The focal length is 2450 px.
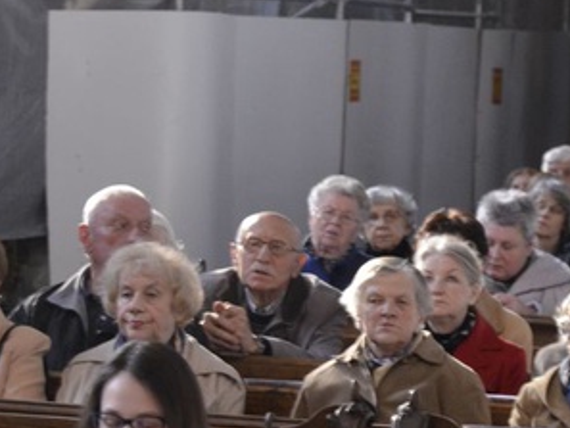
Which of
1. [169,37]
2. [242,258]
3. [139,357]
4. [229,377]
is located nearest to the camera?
[139,357]

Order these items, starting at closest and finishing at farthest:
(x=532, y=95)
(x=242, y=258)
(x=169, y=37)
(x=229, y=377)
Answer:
(x=229, y=377) → (x=242, y=258) → (x=169, y=37) → (x=532, y=95)

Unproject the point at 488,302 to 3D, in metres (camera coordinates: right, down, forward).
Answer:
(0.64, 0.28, 7.65)

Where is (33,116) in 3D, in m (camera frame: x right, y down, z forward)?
(-1.21, -0.47, 11.93)

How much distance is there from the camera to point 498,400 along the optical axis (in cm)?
680

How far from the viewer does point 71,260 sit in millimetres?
11277

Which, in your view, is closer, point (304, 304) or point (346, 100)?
point (304, 304)

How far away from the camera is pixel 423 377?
6347 mm

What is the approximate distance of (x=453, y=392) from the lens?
6.38 meters

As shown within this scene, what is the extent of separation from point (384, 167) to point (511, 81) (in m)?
2.52

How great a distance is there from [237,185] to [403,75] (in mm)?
1287

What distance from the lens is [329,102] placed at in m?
11.7

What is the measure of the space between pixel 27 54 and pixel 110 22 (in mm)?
1047

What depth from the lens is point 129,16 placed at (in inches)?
433

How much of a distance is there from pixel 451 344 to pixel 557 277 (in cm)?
165

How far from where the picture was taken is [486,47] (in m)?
14.1

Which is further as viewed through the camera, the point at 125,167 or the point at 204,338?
the point at 125,167

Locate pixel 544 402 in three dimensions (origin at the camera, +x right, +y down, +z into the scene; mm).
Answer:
(665, 483, 6260)

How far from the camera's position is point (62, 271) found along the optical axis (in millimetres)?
11324

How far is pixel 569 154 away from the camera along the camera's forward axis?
12.2 meters

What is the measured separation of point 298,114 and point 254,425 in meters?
5.96

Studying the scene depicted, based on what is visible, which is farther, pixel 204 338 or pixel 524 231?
pixel 524 231

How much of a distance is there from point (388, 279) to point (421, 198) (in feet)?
22.8
